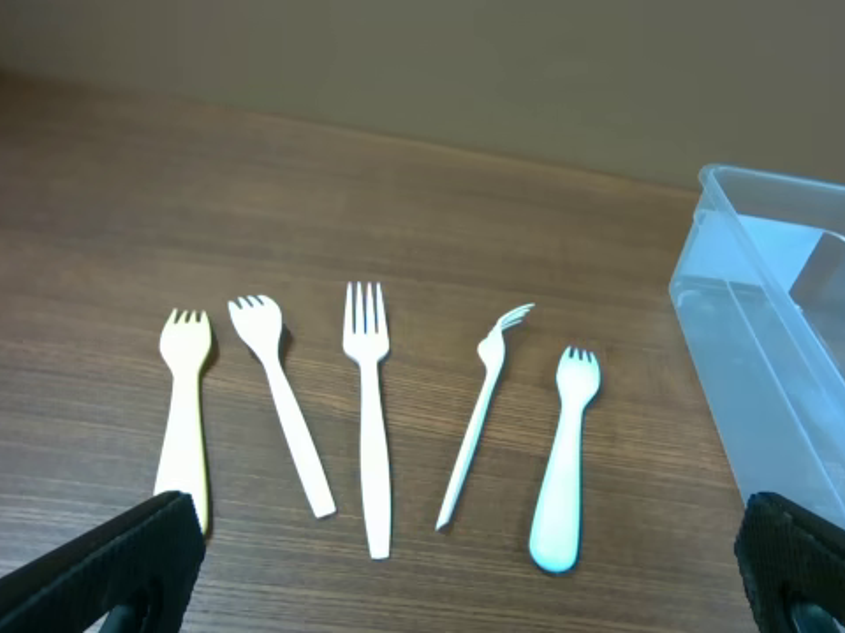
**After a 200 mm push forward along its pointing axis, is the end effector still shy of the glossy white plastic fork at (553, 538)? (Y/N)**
N

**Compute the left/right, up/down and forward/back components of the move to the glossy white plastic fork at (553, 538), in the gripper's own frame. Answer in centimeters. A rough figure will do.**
right: 4 cm, down: 13 cm, forward: 12 cm

